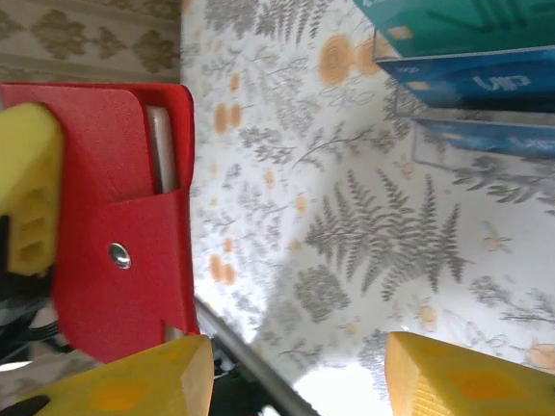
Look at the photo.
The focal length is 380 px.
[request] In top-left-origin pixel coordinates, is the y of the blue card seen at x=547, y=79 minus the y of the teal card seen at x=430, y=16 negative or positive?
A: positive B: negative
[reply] A
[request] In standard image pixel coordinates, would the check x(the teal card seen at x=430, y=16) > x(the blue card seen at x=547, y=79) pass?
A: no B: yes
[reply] A
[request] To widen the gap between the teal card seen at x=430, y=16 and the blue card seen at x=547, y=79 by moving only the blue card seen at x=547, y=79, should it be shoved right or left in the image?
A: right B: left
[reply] A
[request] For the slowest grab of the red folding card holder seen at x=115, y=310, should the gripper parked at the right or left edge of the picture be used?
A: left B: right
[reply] B
